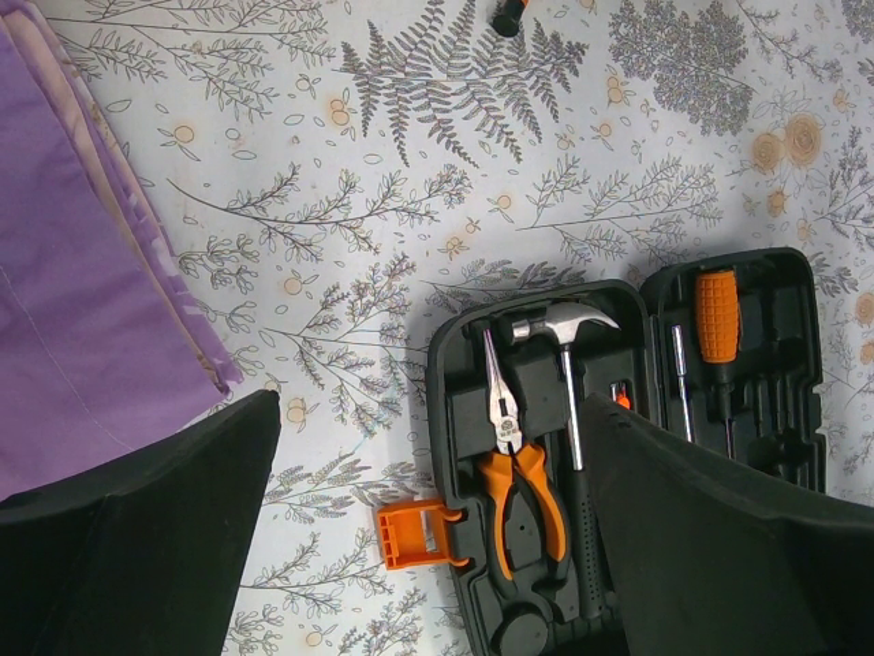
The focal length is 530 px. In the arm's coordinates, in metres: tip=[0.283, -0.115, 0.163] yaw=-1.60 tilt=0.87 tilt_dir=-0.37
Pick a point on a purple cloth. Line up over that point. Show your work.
Purple cloth: at (101, 376)
Where the gripper would land: (330, 350)
Gap right in the image: about -0.104 m
Gap up in the image: about -0.004 m
Image right, in the arm's axes = (cos(yaw), sin(yaw)) = (cos(-1.60), sin(-1.60)) = (-0.029, -1.000)
Image up, in the arm's axes = (-sin(yaw), cos(yaw)) = (1.000, -0.029)
Move = gap right * image right + gap up * image up = -0.104 * (-0.029, -1.000) + (-0.004) * (1.000, -0.029) = (-0.001, 0.104) m
Target = tip + move = (0.283, -0.115) + (-0.001, 0.104) = (0.282, -0.011) m
Length of the move = sqrt((-0.001)^2 + 0.104^2) = 0.104 m
Lined up already (within 0.02 m)? 0.104 >= 0.02, so no
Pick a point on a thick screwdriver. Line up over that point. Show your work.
Thick screwdriver: at (717, 310)
Where the gripper would land: (330, 350)
Gap right in the image: about 0.249 m
Gap up in the image: about 0.020 m
Image right, in the arm's axes = (cos(yaw), sin(yaw)) = (cos(-1.60), sin(-1.60)) = (-0.029, -1.000)
Image up, in the arm's axes = (-sin(yaw), cos(yaw)) = (1.000, -0.029)
Move = gap right * image right + gap up * image up = 0.249 * (-0.029, -1.000) + 0.020 * (1.000, -0.029) = (0.013, -0.250) m
Target = tip + move = (0.283, -0.115) + (0.013, -0.250) = (0.296, -0.365) m
Length of the move = sqrt(0.013^2 + (-0.250)^2) = 0.250 m
Lined up already (within 0.02 m)? 0.250 >= 0.02, so no
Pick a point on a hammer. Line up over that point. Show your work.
Hammer: at (560, 321)
Where the gripper would land: (330, 350)
Gap right in the image: about 0.130 m
Gap up in the image: about 0.015 m
Image right, in the arm's axes = (cos(yaw), sin(yaw)) = (cos(-1.60), sin(-1.60)) = (-0.029, -1.000)
Image up, in the arm's axes = (-sin(yaw), cos(yaw)) = (1.000, -0.029)
Move = gap right * image right + gap up * image up = 0.130 * (-0.029, -1.000) + 0.015 * (1.000, -0.029) = (0.011, -0.130) m
Target = tip + move = (0.283, -0.115) + (0.011, -0.130) = (0.294, -0.245) m
Length of the move = sqrt(0.011^2 + (-0.130)^2) = 0.130 m
Lined up already (within 0.02 m)? 0.130 >= 0.02, so no
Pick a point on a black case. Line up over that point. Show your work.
Black case: at (774, 369)
Where the gripper would land: (330, 350)
Gap right in the image: about 0.326 m
Gap up in the image: about -0.024 m
Image right, in the arm's axes = (cos(yaw), sin(yaw)) = (cos(-1.60), sin(-1.60)) = (-0.029, -1.000)
Image up, in the arm's axes = (-sin(yaw), cos(yaw)) = (1.000, -0.029)
Move = gap right * image right + gap up * image up = 0.326 * (-0.029, -1.000) + (-0.024) * (1.000, -0.029) = (-0.033, -0.325) m
Target = tip + move = (0.283, -0.115) + (-0.033, -0.325) = (0.250, -0.440) m
Length of the move = sqrt((-0.033)^2 + (-0.325)^2) = 0.327 m
Lined up already (within 0.02 m)? 0.327 >= 0.02, so no
